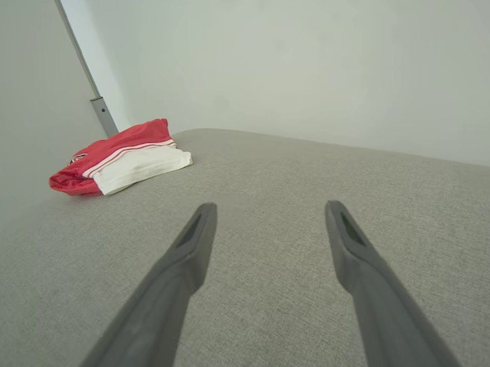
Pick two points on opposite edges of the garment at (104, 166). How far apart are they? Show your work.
Actual size ≈ 20.1 cm
Edge pixels: (51, 186), (173, 141)
Size in the image = √((173 - 51)² + (186 - 141)²) = 130 px
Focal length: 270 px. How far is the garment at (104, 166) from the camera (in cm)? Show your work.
Distance from the camera = focal length × actual size / size in the image = 270 × 20.1 / 130 = 41.7 cm
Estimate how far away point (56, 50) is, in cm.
82.6
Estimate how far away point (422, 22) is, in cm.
43.0
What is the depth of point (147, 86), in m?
0.894
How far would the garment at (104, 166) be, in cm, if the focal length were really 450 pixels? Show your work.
Distance from the camera = focal length × actual size / size in the image = 450 × 20.1 / 130 = 69.6 cm
